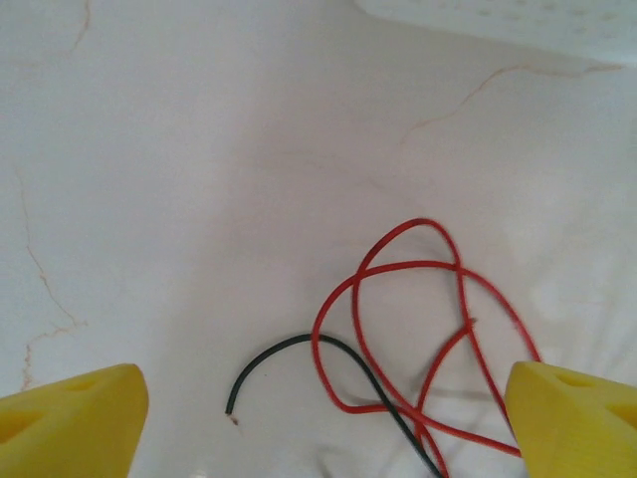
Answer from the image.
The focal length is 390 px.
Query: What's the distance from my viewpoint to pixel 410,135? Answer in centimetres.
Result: 19.6 centimetres
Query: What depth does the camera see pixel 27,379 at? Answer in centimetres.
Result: 18.9 centimetres
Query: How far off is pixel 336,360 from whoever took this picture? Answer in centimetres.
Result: 18.5 centimetres
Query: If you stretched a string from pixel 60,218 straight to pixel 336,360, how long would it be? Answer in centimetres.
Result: 15.6 centimetres
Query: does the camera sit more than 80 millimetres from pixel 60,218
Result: yes
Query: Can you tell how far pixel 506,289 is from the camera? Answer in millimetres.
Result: 186 millimetres
